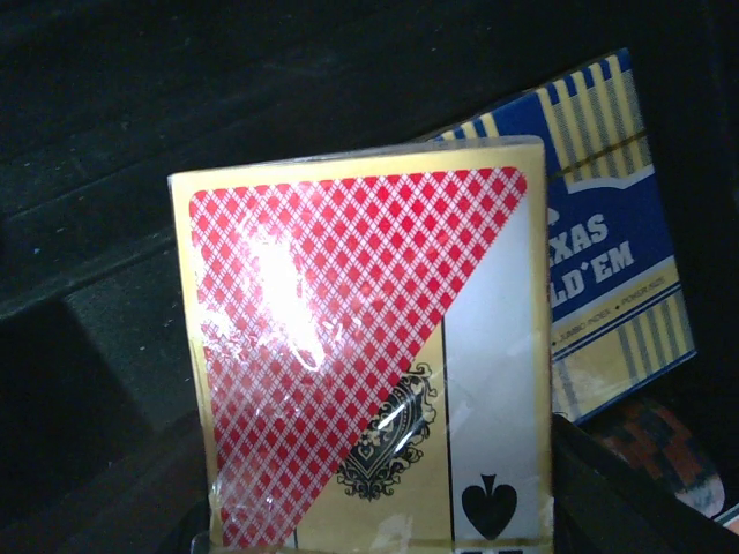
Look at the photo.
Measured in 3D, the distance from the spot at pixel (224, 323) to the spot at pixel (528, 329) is 5.4 centimeters.
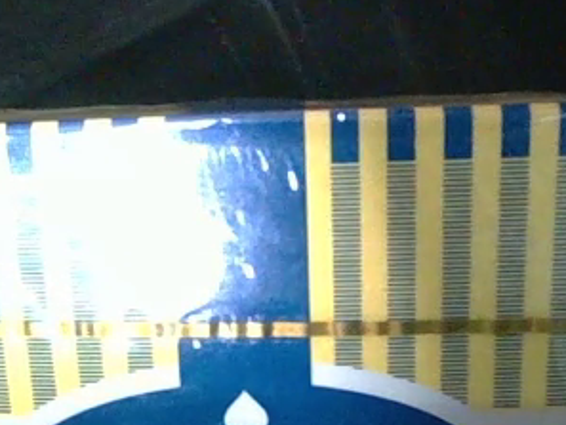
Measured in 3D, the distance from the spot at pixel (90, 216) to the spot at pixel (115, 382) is 1.7 centimeters.
